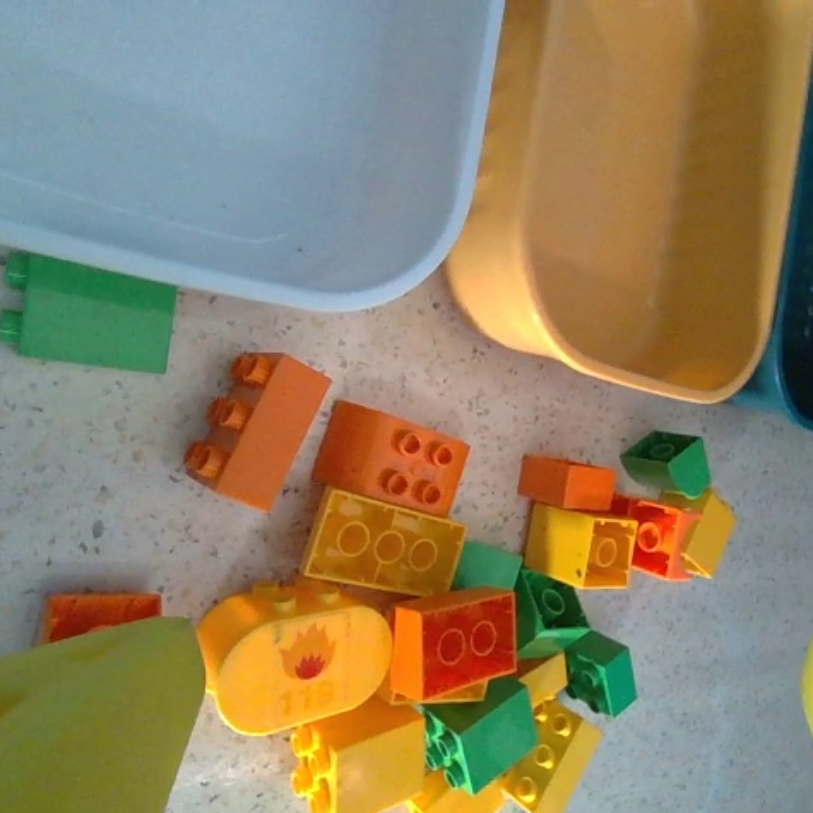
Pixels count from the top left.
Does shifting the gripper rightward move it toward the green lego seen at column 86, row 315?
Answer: No
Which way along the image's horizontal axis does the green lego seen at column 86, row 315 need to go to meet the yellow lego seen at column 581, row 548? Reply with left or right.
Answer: Right
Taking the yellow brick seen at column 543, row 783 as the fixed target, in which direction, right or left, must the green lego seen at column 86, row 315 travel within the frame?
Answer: Right
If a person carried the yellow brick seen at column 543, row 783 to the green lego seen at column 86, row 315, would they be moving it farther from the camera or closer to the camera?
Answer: Closer
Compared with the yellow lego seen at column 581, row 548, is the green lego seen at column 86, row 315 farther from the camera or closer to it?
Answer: Closer
